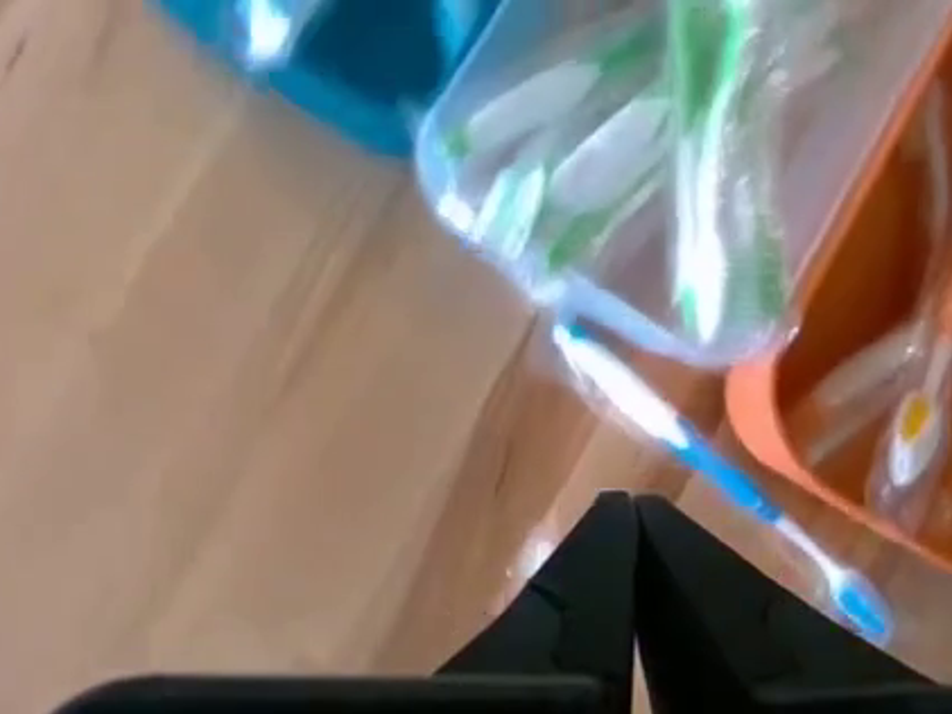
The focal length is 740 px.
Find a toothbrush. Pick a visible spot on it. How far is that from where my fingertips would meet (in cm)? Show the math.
Where the fingertips would meet: pixel (631, 541), depth ≈ 11.0 cm
Toothbrush: pixel (607, 373), depth ≈ 28.4 cm
Ahead = object depth - fingertip depth = 28.4 - 11.0 = 17.4 cm
Right of the fingertips ≈ 0.7 cm
Down from the fingertips ≈ -3.4 cm
Distance = √(ahead² + right² + down²) = √(17.4² + 0.7² + (-3.4)²) = 17.7 cm
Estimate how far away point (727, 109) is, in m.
0.234
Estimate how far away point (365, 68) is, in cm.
26.2
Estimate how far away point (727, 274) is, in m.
0.226
